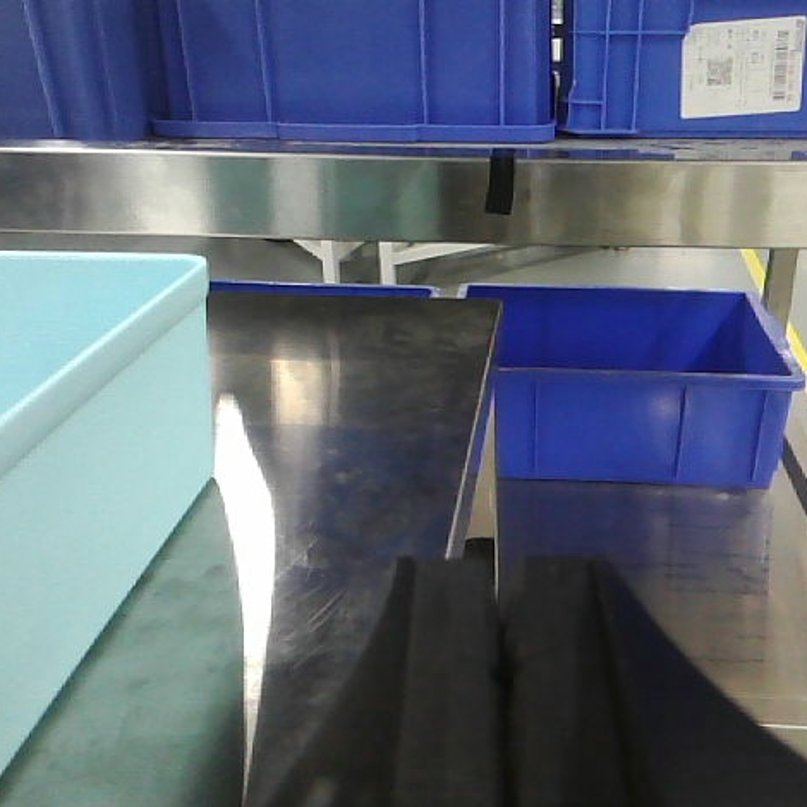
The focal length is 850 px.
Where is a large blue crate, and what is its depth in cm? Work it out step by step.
Pixel: (296, 69)
Edge pixels: (167, 70), (548, 70)
Span in pixels = 548 − 167 = 381 px
True span ≈ 31.8 cm
Depth = focal length × true span ÷ span in pixels = 850 × 31.8 ÷ 381 = 70.9 cm
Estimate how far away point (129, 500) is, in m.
0.305
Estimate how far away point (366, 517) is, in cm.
36.0
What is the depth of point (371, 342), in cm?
53.0
